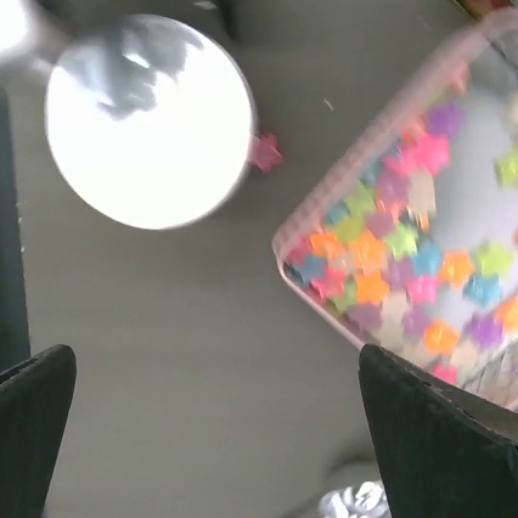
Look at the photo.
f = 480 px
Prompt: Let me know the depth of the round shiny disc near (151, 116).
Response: The depth is 19.2 cm.

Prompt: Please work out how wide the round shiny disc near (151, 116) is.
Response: Close to 8.5 cm.

